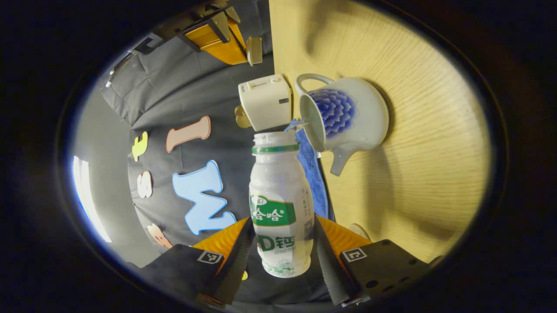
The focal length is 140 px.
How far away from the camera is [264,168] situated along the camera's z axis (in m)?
0.10

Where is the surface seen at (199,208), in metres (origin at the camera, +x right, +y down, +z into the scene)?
(-0.397, 0.279, 0.575)

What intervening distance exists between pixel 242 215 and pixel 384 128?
24.84 inches

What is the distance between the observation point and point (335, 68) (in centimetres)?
14.0

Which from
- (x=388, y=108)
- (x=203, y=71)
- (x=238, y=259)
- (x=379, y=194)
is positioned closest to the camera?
(x=238, y=259)

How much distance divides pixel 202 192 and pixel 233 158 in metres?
0.26

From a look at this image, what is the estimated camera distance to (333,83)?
0.10m

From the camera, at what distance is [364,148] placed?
0.364ft

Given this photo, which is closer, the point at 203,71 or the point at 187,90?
the point at 203,71

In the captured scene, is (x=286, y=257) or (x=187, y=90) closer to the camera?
(x=286, y=257)

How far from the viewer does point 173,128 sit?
65.1cm

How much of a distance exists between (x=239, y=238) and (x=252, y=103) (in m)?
0.43

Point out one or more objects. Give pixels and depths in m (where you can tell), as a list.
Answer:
- small round disc (359, 230): 0.213 m
- beige lid (254, 50)
- white teapot (352, 113): 0.092 m
- white plastic water bottle (281, 200)

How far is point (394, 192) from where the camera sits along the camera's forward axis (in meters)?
0.11

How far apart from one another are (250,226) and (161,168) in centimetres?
84.5

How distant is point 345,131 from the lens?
0.322ft

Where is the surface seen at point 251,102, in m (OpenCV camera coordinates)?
(-0.089, -0.210, 0.418)

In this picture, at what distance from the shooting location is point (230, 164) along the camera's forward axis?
0.61m
